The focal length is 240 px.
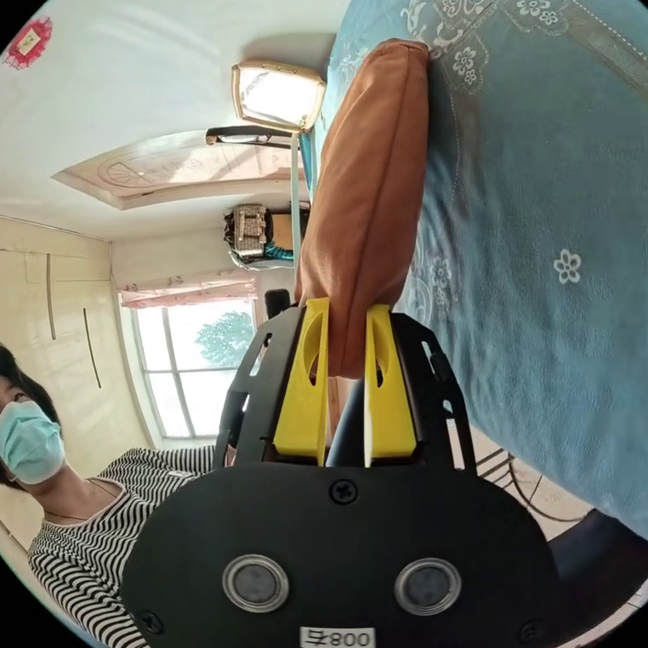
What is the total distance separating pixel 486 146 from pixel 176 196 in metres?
2.861

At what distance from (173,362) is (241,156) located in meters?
3.711

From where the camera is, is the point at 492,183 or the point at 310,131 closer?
the point at 492,183

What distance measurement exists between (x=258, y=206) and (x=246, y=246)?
1.632 feet

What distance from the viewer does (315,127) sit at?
3.105ft

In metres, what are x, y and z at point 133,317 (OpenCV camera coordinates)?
(-3.483, -0.054, 3.585)

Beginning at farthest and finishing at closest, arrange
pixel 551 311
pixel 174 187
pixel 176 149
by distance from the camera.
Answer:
pixel 174 187
pixel 176 149
pixel 551 311

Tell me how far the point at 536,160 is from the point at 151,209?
3293mm

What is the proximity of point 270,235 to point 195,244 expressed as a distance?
1476mm

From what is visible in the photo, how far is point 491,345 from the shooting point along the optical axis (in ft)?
0.644

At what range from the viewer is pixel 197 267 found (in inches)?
133.77

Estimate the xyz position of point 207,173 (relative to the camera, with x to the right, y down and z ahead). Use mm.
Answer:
(-1152, -1398, 1849)

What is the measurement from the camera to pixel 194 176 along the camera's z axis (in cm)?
183.7

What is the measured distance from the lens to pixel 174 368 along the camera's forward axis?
3909mm

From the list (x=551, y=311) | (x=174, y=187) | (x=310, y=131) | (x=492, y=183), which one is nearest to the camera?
(x=551, y=311)

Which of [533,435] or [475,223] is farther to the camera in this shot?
[475,223]

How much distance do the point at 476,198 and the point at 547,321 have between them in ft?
0.491

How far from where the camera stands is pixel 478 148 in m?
0.181

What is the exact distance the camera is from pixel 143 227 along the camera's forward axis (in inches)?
107.54

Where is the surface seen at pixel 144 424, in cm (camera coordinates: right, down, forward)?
(-342.9, 195.0, 361.5)

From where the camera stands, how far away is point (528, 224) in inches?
5.88

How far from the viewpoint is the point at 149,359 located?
3.811 m

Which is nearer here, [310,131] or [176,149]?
[310,131]
